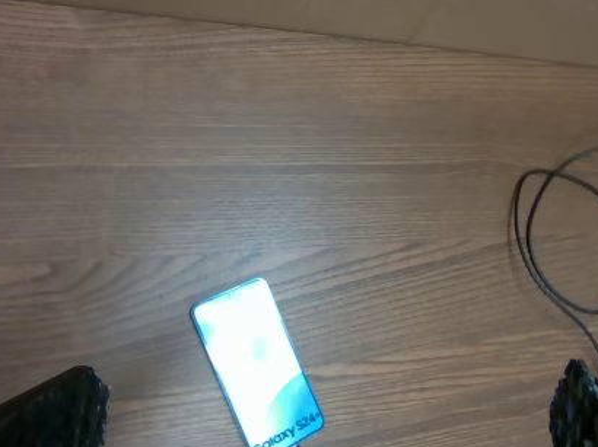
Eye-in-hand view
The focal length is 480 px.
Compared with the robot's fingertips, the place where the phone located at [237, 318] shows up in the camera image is higher.
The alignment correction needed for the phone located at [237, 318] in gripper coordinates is 9.5 cm left and 20.4 cm down.
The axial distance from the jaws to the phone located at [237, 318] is 29.4 cm.
